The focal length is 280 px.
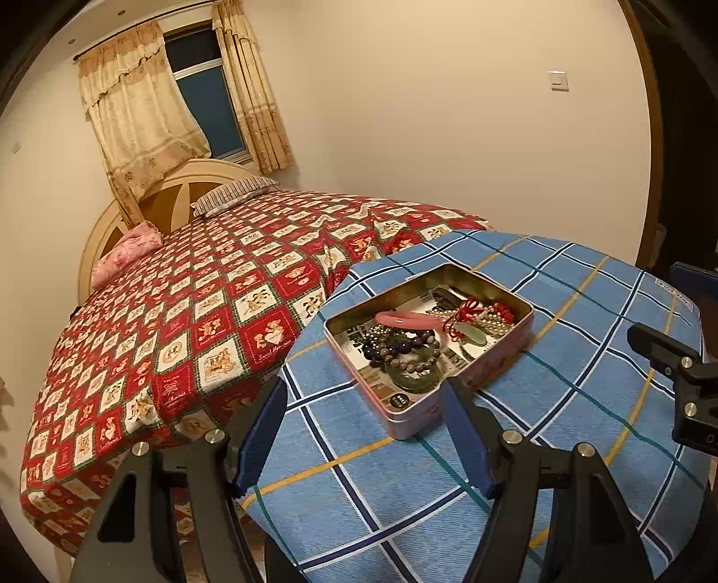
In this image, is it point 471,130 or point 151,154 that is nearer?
point 471,130

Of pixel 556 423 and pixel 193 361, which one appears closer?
pixel 556 423

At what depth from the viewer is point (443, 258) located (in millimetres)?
452

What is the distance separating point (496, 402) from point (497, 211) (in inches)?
56.97

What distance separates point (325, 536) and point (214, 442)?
16.4 centimetres

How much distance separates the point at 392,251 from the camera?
54.1 cm

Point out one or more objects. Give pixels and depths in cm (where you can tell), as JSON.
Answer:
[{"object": "light switch", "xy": [558, 80]}, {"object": "green bangle", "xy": [415, 381]}, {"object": "red patterned cover", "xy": [179, 314], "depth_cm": 53.5}, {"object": "open pink tin box", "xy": [406, 421], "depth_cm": 20.9}, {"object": "striped pillow", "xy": [233, 193], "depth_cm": 165.9}, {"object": "pink pillow", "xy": [128, 251], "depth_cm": 123.7}]

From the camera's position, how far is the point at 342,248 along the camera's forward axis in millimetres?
566

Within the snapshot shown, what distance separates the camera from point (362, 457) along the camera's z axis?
0.717ft

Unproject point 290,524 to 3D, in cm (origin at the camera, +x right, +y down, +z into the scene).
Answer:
(-5.9, 17.7, 17.0)

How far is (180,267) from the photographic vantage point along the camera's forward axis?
867 millimetres

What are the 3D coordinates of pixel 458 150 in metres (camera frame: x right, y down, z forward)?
(0.557, -0.906, 1.324)

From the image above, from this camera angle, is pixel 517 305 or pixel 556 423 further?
pixel 517 305

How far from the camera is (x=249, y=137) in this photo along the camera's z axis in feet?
5.832

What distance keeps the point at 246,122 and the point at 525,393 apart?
241.5 cm

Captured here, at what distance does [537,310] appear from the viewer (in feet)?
1.030

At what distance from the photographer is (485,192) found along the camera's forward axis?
1.353 meters

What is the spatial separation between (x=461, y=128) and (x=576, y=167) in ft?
2.197
